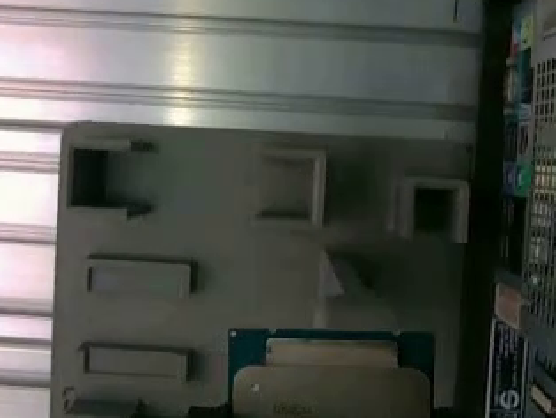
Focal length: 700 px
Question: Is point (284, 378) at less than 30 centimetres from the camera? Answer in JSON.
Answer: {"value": true}

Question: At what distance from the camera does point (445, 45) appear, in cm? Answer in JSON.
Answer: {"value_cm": 36.7}

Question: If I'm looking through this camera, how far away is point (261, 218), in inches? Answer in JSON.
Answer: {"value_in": 13.3}

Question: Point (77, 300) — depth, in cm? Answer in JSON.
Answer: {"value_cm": 37.8}

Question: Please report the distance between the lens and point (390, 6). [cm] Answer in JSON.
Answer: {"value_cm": 36.6}

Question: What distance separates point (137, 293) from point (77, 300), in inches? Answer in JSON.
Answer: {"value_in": 1.5}

